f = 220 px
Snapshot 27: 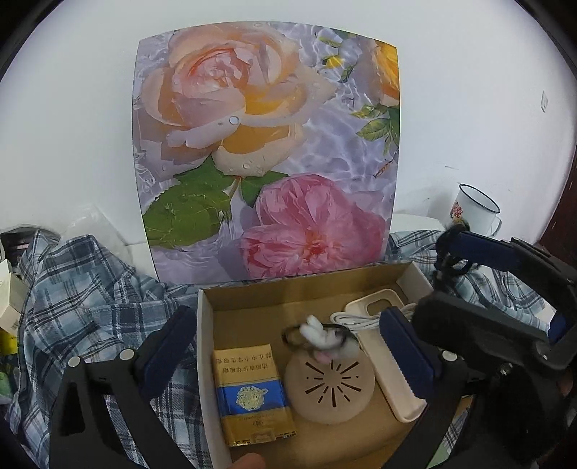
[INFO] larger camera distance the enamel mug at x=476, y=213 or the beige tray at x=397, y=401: The enamel mug.
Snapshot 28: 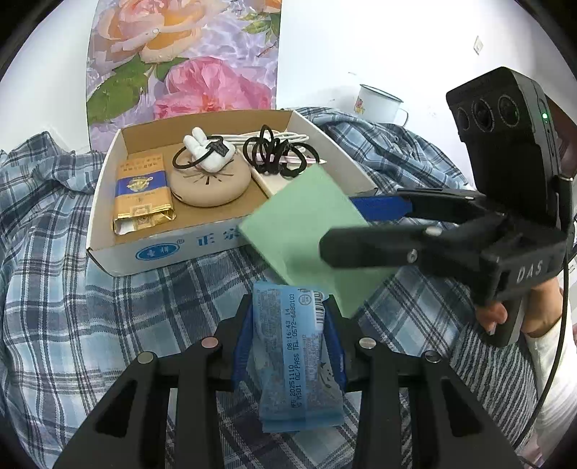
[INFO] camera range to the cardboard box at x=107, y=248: 102 mm.
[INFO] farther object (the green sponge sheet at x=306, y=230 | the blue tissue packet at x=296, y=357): The green sponge sheet.
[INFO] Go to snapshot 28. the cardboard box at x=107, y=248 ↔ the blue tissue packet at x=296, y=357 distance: 123 mm.
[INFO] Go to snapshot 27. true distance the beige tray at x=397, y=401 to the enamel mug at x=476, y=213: 354 mm.
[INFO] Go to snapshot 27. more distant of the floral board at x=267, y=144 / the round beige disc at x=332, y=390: The floral board.
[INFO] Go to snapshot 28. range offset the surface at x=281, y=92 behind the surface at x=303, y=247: 260 mm.
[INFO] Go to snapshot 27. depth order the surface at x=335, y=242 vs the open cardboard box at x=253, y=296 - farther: The surface at x=335, y=242.
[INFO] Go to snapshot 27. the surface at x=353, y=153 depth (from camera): 219 mm.
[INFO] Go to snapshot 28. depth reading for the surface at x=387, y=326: 149 mm.
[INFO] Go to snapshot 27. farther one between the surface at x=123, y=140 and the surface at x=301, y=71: The surface at x=123, y=140.
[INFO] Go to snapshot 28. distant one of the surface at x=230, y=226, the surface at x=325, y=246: The surface at x=230, y=226.
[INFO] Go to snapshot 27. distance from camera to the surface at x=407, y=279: 243 mm.
